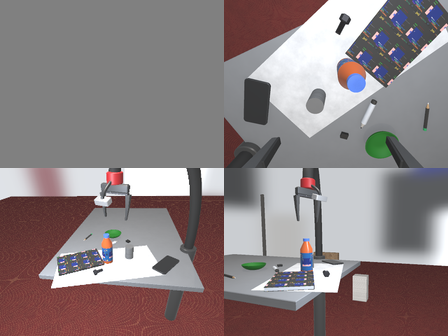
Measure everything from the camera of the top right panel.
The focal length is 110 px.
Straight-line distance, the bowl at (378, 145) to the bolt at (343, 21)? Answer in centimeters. 44.1 cm
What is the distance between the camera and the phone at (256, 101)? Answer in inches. 14.0 in
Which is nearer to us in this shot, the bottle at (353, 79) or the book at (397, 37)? The bottle
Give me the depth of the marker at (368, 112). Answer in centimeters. 36.4 cm
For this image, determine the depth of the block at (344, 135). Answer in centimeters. 39.7 cm
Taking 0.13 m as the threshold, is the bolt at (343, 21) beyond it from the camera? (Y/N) Y
